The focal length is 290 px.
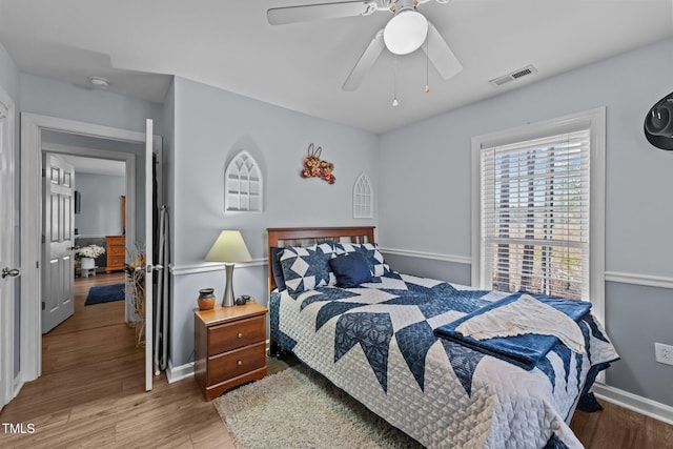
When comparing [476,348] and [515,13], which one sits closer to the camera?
[476,348]

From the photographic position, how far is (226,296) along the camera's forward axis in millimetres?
2420

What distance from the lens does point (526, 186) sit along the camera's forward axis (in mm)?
2609

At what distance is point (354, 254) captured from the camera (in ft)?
9.69

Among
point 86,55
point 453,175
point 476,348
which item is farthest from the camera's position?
point 453,175

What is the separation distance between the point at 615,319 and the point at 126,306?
5.02m

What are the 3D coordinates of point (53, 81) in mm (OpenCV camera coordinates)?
(-2388, -1205, 2420)

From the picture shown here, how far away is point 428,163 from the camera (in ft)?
11.0

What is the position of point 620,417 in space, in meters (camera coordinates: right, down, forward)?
(1.91, 1.30, 1.93)

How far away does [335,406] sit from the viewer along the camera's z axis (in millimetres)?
2008

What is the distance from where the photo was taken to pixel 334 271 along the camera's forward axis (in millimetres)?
2787

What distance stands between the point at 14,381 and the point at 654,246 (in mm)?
4686

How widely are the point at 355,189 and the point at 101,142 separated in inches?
122

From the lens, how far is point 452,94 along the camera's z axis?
2.72 meters

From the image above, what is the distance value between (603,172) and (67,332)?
547 centimetres

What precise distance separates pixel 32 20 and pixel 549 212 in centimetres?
392

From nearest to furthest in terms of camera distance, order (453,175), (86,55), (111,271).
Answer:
(86,55) → (453,175) → (111,271)

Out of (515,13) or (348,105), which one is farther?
(348,105)

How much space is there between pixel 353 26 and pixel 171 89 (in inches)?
65.5

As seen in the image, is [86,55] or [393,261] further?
[393,261]

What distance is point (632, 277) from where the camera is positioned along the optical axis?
2.03 meters

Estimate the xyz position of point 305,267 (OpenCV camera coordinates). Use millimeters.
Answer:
(-287, 399, 2654)

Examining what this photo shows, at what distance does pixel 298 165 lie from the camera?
126 inches
